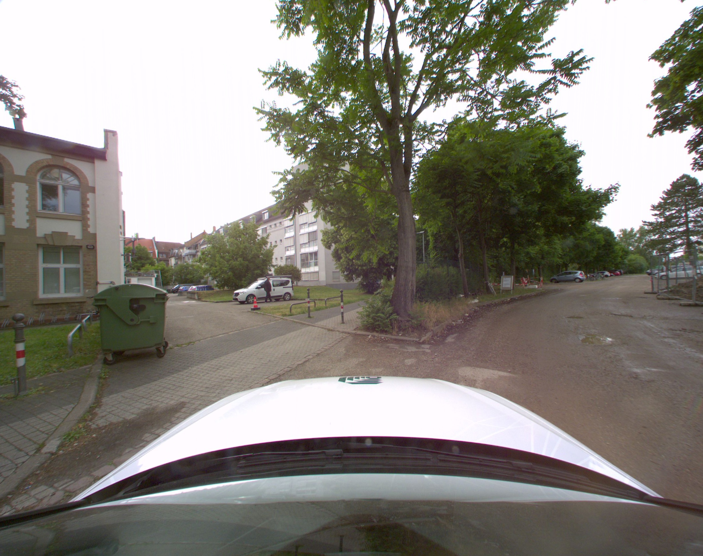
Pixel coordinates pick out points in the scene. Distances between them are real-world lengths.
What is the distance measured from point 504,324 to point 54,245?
17946 millimetres

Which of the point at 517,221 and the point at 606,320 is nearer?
the point at 606,320

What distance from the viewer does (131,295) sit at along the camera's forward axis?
4.85 m

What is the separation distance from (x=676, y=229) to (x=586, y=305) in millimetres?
57724

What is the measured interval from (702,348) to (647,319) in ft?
10.6

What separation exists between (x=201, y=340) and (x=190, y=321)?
396 centimetres

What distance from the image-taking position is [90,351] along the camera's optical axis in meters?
5.38

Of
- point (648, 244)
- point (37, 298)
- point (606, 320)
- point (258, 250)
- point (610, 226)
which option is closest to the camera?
point (606, 320)

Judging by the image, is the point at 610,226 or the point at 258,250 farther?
the point at 610,226

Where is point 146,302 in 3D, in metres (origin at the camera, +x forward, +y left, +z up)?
(5.01, 3.99, -0.49)

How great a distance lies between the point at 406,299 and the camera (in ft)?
22.5

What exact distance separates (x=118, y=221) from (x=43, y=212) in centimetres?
244

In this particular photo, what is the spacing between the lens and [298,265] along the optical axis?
4301 centimetres

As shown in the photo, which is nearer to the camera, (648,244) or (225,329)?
(225,329)

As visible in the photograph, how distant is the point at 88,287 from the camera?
12.0m

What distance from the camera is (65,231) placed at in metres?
11.7

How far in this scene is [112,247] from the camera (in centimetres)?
1249

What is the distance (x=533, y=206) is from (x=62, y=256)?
22.8 m

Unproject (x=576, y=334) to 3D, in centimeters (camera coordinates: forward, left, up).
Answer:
(603, -504, -131)

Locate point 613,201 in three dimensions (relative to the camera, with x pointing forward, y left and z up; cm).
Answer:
(1692, -1651, 479)

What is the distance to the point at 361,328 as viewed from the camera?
713cm

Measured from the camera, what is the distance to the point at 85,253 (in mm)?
12009

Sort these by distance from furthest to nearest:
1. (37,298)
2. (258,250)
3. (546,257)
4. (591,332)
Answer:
(546,257) > (258,250) > (37,298) > (591,332)
